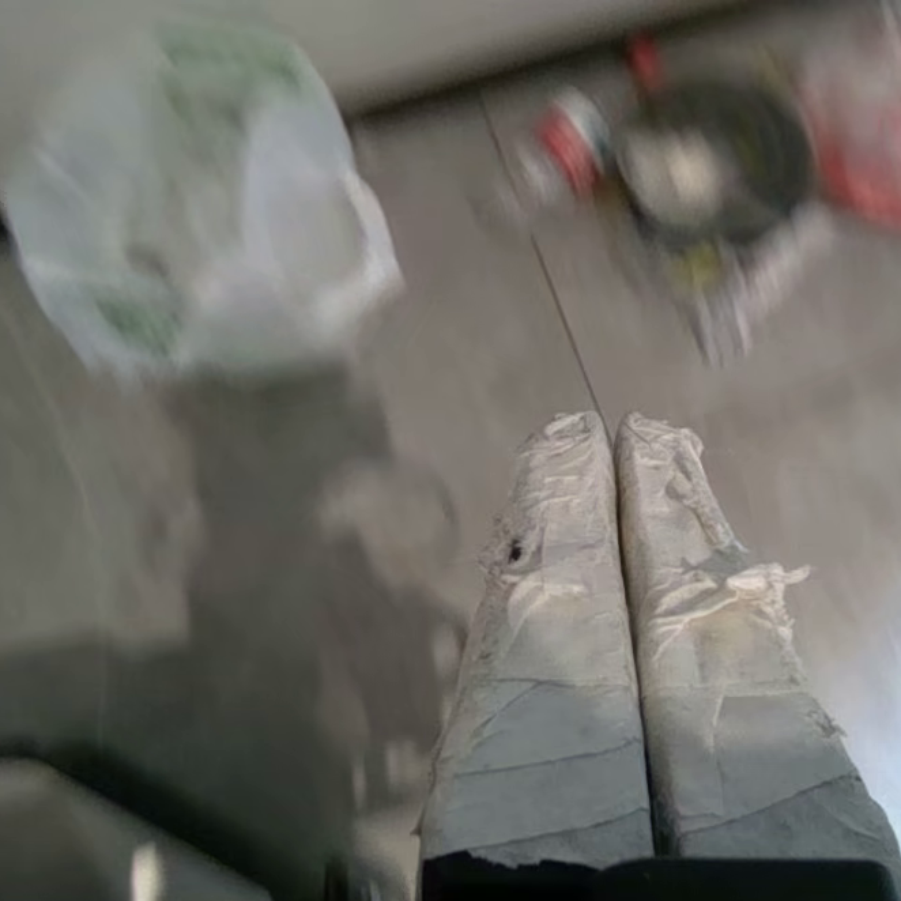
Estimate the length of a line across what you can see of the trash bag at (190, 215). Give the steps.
Real span ≈ 23.7 cm
Edges: (31, 285), (350, 145)
Span in the image = √((350 - 31)² + (285 - 145)²) = 348 px
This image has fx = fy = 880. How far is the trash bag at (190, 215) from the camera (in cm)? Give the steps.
Distance = focal length × real span / span in the image = 880 × 23.7 / 348 = 59.9 cm
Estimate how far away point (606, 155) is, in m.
0.771
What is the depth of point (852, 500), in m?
0.791
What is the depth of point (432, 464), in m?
0.765
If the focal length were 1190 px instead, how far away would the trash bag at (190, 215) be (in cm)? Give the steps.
Distance = focal length × real span / span in the image = 1190 × 23.7 / 348 = 81.0 cm
